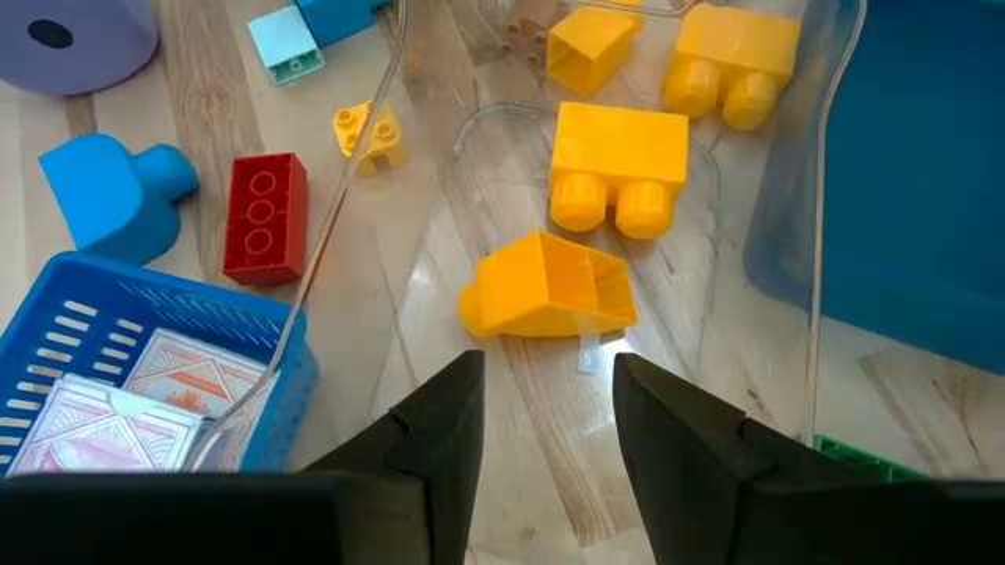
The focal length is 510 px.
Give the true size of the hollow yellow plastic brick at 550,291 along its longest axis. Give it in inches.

about 2.8 in

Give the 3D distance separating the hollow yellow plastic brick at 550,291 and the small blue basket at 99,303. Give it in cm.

about 19.7 cm

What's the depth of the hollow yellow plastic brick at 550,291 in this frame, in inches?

about 7.8 in

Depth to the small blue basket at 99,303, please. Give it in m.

about 0.222 m

